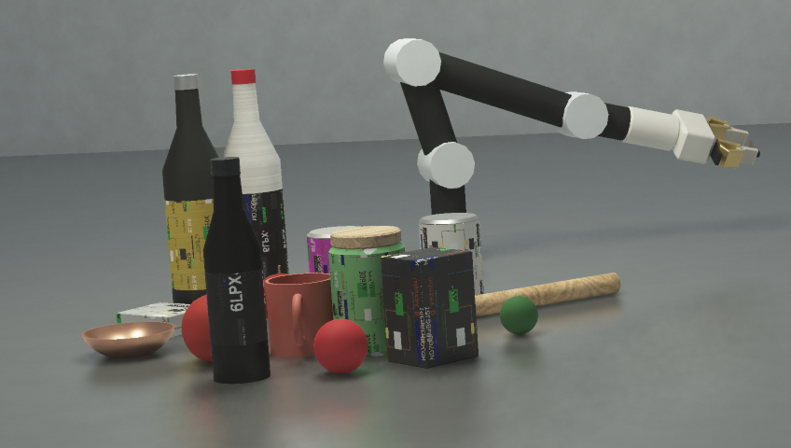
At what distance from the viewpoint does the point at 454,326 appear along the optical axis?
6.742ft

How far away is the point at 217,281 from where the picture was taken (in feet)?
6.61

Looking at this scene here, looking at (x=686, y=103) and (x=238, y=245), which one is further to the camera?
(x=686, y=103)

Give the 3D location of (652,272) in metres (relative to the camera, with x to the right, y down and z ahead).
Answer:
(0.334, 0.063, 2.549)

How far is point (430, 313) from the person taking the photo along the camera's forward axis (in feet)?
6.67

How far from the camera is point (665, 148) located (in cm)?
282.0

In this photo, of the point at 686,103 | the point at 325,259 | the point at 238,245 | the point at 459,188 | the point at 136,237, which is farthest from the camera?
the point at 686,103

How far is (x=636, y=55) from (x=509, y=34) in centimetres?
30.7

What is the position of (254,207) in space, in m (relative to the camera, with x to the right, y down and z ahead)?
(-0.175, -0.020, 2.423)

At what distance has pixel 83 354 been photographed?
2245mm

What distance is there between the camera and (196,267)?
2.40m

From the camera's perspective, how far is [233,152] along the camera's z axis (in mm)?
2426

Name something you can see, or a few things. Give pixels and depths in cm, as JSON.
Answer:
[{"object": "ball", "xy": [519, 315], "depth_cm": 216.4}, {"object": "bowl", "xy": [129, 338], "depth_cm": 217.3}]

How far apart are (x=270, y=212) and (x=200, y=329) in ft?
1.16

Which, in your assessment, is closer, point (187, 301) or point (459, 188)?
point (187, 301)

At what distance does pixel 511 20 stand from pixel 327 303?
2593 mm

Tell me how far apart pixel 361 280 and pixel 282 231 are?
368mm

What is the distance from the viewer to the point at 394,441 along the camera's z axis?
1730 mm
